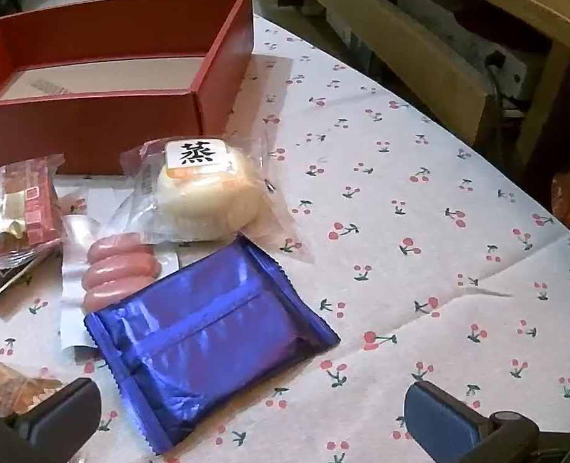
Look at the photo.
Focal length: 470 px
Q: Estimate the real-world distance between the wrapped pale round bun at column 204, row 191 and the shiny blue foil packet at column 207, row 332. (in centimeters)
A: 7.6 cm
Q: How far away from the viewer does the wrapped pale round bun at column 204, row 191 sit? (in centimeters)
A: 24.5 cm
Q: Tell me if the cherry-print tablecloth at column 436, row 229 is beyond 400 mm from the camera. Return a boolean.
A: false
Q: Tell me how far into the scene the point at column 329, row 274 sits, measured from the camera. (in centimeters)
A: 25.6 cm
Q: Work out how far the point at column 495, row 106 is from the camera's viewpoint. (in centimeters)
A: 31.1 cm
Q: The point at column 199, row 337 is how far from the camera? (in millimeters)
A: 211 mm
